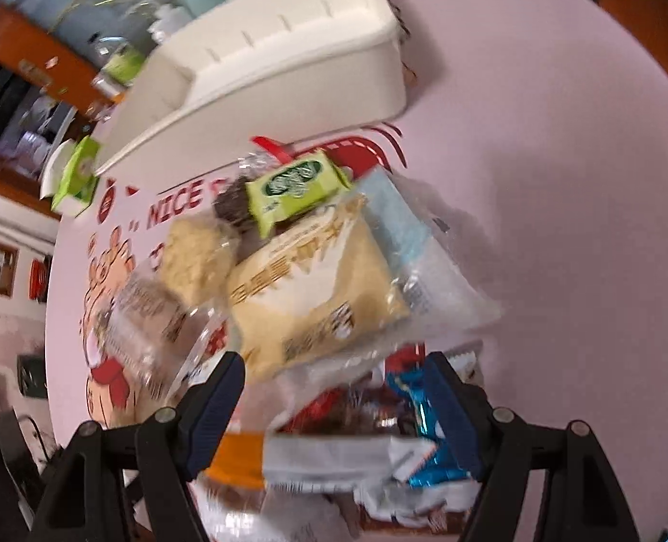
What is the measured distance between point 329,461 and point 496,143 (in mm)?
229

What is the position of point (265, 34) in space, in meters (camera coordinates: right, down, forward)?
(-0.093, -0.326, 0.297)

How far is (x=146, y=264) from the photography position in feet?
0.892

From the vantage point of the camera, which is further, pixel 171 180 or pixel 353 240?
pixel 171 180

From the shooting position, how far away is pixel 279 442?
0.122m

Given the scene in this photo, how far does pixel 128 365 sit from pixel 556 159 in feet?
1.216

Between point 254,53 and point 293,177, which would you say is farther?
point 254,53

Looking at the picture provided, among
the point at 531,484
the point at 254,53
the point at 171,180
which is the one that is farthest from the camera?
the point at 254,53

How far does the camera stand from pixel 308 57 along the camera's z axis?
13.9 cm

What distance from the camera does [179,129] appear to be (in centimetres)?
18.8

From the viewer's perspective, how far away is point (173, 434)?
6.8 cm

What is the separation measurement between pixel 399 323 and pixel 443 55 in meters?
0.255

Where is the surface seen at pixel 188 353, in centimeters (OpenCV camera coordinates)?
(-11.1, 6.2, 19.9)

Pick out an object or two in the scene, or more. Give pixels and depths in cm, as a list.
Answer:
- empty white bin (285, 44): 28.9 cm
- cream wafer pack (313, 293): 14.4 cm
- orange-ended packet (323, 465): 11.9 cm

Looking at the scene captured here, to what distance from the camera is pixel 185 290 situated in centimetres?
18.9

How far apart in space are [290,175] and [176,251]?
0.349 feet

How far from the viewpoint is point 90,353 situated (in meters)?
0.291

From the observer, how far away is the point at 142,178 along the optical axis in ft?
0.816
